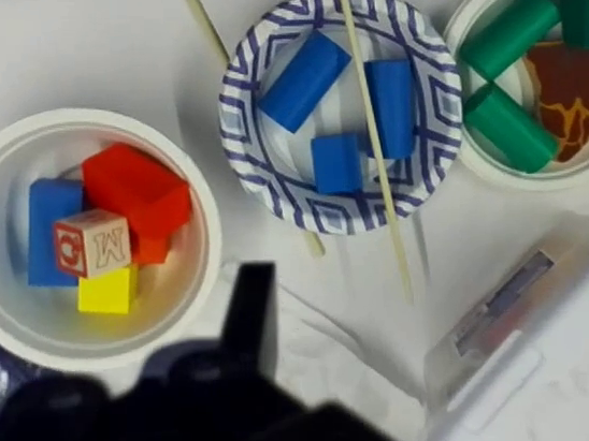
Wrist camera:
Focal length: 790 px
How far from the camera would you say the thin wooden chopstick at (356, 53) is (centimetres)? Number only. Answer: 47.5
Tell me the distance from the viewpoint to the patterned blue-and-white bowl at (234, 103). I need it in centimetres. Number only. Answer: 47.1
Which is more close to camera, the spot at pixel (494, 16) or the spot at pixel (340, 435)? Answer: spot at pixel (340, 435)
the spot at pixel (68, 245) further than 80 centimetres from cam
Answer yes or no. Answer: no
